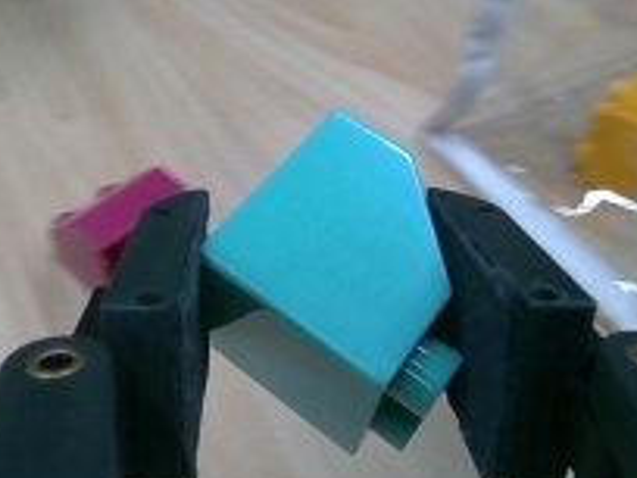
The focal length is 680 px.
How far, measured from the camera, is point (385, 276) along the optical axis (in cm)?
9.2

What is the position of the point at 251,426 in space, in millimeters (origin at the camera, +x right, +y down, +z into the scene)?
(-18, 48, 178)

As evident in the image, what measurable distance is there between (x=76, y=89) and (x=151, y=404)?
0.214 m

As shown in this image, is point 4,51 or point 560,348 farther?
point 4,51

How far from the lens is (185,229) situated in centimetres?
8.9

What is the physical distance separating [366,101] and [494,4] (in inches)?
2.71

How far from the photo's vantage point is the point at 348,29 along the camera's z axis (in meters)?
0.295

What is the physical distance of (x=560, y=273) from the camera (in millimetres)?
80

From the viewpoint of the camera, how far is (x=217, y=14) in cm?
29.6

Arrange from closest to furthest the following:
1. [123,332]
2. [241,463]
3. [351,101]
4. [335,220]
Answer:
[123,332] < [335,220] < [241,463] < [351,101]

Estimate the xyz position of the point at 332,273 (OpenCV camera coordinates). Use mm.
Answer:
(2, 4, 91)

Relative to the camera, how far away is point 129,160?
0.235 m

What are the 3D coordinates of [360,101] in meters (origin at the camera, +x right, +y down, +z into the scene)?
(0.016, -0.054, 0.264)

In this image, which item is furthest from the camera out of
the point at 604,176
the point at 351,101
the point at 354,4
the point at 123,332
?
the point at 354,4

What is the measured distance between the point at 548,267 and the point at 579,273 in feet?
0.453

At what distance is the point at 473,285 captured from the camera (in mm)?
85

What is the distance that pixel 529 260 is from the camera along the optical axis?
8.3 centimetres

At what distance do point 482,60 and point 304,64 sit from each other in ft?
0.273

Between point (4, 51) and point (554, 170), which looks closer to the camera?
point (554, 170)

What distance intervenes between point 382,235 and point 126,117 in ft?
0.587

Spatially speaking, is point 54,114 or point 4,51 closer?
point 54,114

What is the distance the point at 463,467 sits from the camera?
17.6 cm

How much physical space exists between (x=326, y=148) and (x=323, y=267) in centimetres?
2.5
